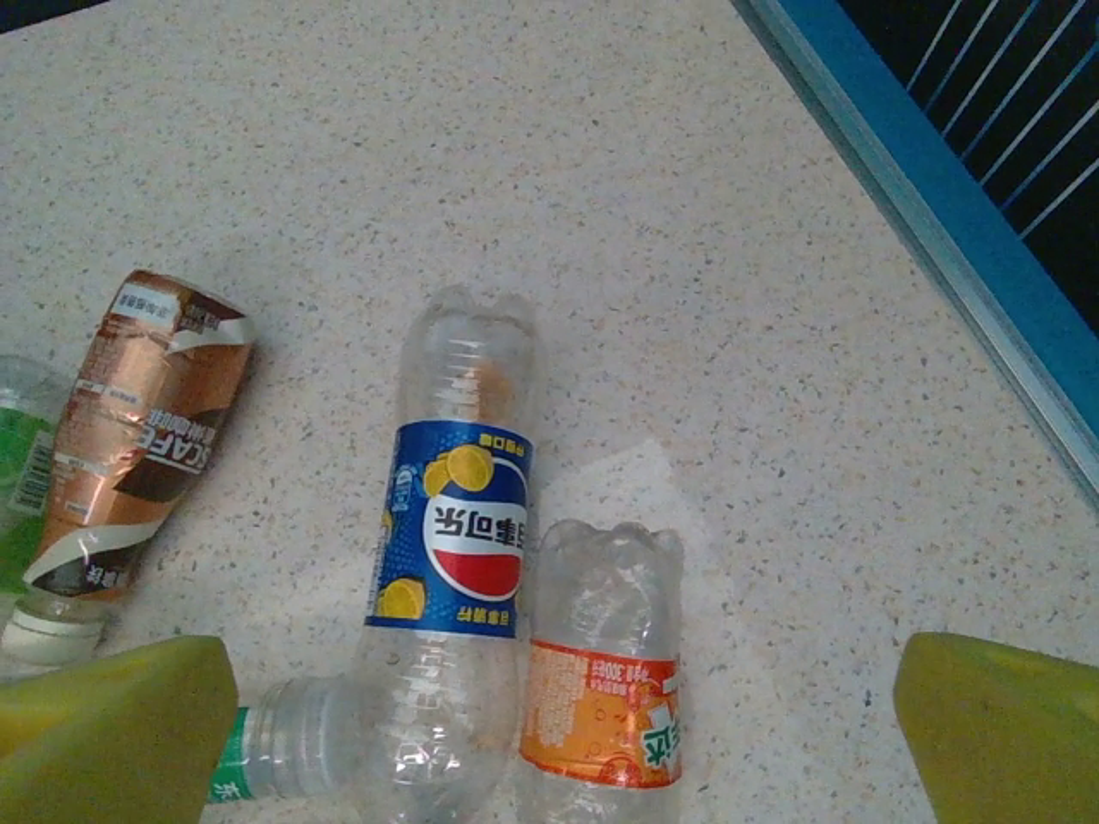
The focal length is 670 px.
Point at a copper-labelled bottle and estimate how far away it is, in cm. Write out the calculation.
Location: (146, 430)
Edges: (36, 662), (200, 288)
Apparent size = √((200 − 36)² + (662 − 288)²) = 408 px
Real size ≈ 16.4 cm
Distance = focal length × real size ÷ apparent size = 670 × 16.4 ÷ 408 = 26.9 cm
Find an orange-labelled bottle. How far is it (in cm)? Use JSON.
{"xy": [601, 687], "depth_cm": 22.4}
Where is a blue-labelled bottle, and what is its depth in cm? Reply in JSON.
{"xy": [455, 550], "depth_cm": 24.0}
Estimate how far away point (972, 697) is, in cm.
7.8
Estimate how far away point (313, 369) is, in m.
0.332
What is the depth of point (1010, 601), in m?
0.277
